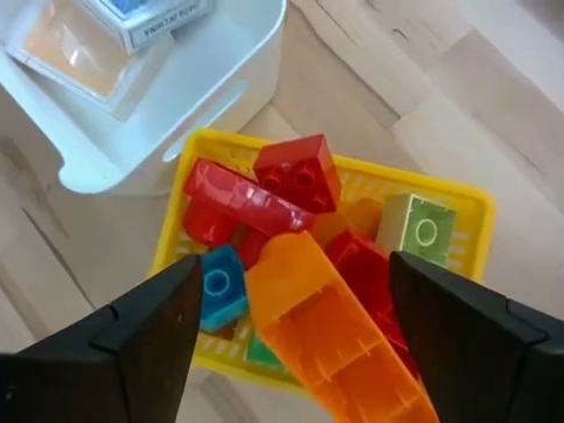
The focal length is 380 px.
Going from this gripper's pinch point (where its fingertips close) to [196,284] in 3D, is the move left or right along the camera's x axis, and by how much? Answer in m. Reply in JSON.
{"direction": "left", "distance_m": 0.028}

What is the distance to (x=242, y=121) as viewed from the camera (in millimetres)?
237

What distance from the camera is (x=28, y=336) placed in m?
0.246

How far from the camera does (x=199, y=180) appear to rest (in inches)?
7.03

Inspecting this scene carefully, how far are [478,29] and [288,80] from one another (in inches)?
4.95

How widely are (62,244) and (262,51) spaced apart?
7.30 inches

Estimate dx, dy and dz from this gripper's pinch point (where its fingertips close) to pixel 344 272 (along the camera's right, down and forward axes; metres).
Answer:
(0.020, 0.008, 0.054)

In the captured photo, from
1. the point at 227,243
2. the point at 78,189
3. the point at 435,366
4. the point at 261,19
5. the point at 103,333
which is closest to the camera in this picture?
the point at 103,333

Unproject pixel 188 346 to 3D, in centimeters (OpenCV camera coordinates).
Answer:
(-2.2, 3.2, 8.9)

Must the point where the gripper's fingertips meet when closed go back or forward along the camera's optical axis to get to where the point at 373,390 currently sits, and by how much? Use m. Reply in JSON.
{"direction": "forward", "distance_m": 0.027}

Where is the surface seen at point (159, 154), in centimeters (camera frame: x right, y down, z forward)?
(-5.7, -2.7, 17.6)

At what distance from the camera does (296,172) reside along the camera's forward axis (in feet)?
0.548

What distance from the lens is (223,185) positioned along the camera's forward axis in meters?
0.176

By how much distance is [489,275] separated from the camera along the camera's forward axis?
0.762ft

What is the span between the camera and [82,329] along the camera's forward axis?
0.063 meters

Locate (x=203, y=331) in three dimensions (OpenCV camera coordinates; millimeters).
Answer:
(-39, 60, 191)

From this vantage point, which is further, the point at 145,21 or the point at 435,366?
the point at 145,21

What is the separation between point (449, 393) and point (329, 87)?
0.206 meters

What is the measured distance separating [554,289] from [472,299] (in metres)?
0.198

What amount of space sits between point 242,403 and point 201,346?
7.1 centimetres

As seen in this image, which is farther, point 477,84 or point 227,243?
point 477,84

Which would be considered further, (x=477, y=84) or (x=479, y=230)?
(x=477, y=84)

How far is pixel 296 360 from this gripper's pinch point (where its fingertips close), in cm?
3.6

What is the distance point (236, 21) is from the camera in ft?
0.812

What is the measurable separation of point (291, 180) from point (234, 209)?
0.030 meters

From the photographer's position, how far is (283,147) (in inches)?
7.01

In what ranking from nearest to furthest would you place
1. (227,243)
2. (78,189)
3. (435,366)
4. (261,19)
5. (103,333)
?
(103,333) < (435,366) < (78,189) < (227,243) < (261,19)
